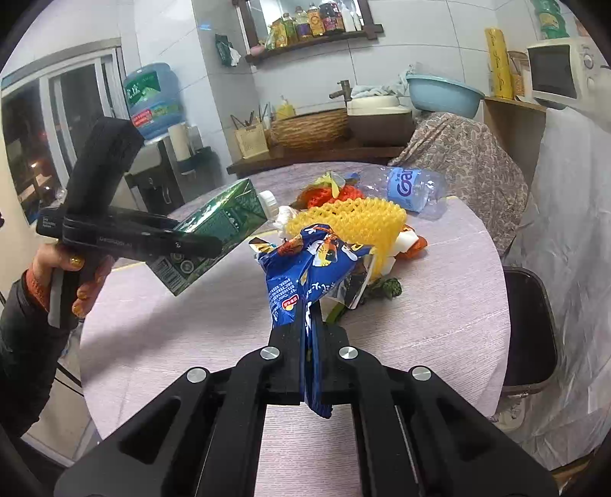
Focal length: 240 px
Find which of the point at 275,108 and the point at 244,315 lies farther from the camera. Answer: Farther: the point at 275,108
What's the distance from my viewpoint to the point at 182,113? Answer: Around 95.2 cm.
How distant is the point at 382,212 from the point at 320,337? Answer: About 14.0 cm, straight-line.
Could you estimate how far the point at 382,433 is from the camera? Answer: About 4.4 cm from the camera.
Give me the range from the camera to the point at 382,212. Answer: Depth: 19.8 cm.
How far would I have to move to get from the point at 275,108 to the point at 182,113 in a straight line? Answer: Somewhere around 52.4 cm.
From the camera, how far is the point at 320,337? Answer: About 9.3 cm.
